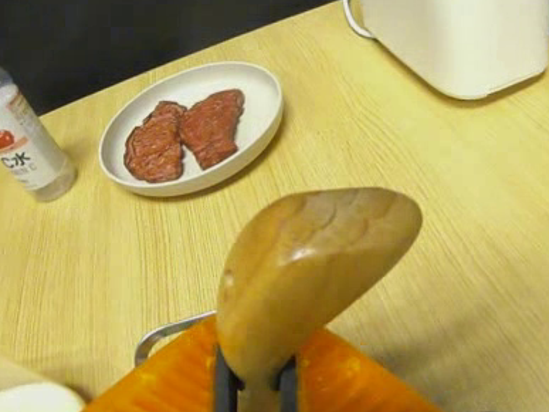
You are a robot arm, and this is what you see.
### Let me check the distance from the spot at (65, 326) to the bench at (545, 220). Answer in cm. Tell me briefly.
About 36.2 cm, straight-line.

### Would the spot at (54, 360) be more than 70 cm from the camera in this shot?
No.

### what is distance of the bench at (545, 220) to the camera
Answer in cm. Tell me briefly.
The camera is 27.1 cm from the bench at (545, 220).

### Please report the distance between the lens and the spot at (196, 51). Answer in cm. Tell me briefly.
Depth: 63.3 cm.

